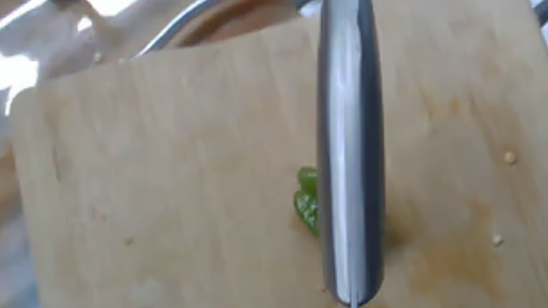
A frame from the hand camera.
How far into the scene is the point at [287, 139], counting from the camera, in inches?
13.8 inches

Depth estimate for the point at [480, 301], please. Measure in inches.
12.3 inches

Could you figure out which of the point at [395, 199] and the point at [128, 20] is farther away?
the point at [128, 20]

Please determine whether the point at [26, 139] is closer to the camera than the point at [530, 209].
no

